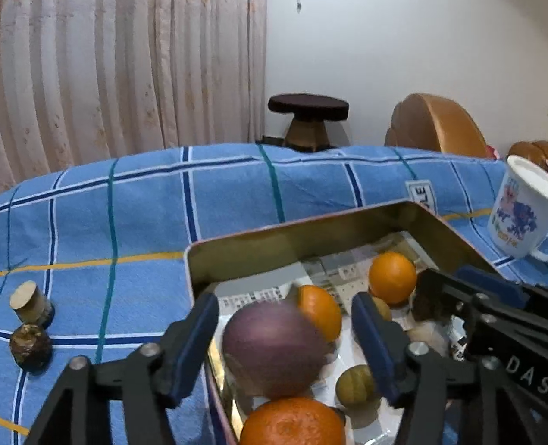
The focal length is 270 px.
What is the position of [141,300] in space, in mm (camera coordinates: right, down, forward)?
(-101, 58, 176)

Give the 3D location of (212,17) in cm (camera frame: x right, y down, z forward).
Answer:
(-41.2, -133.1, 129.0)

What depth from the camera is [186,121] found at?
4.587 ft

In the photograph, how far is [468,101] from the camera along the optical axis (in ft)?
5.619

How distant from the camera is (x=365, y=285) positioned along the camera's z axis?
0.194 metres

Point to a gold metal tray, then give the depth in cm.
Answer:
[292, 233], 18.7 cm

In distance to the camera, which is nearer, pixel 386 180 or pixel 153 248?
pixel 153 248

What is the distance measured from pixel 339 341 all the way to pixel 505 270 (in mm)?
214

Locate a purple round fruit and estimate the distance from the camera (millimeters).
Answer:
(274, 349), 95 millimeters

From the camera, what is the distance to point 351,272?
205mm

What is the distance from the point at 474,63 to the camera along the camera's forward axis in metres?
1.487

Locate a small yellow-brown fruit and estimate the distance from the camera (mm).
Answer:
(355,386), 110 mm

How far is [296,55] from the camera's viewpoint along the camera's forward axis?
1.997 metres

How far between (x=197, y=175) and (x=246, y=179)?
0.045 meters

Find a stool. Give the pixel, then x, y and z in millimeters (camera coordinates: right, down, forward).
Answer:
[308, 116], at (240, -764, 1788)

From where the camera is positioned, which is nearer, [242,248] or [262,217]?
[242,248]

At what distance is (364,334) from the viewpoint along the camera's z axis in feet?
0.297

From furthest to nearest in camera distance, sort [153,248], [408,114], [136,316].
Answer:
[408,114] > [153,248] > [136,316]

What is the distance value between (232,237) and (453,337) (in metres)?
0.175

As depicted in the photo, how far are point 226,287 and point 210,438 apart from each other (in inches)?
4.26

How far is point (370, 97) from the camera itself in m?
2.034
